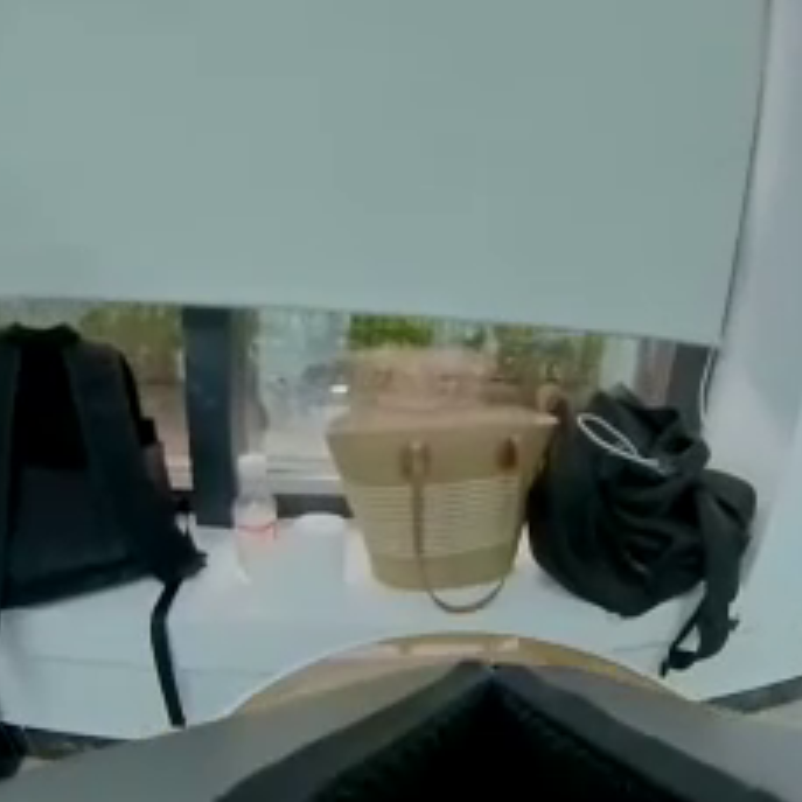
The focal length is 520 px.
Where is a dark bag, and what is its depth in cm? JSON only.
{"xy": [635, 523], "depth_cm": 69.1}
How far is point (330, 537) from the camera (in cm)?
73.2
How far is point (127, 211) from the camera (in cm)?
61.8
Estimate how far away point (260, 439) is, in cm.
95.4
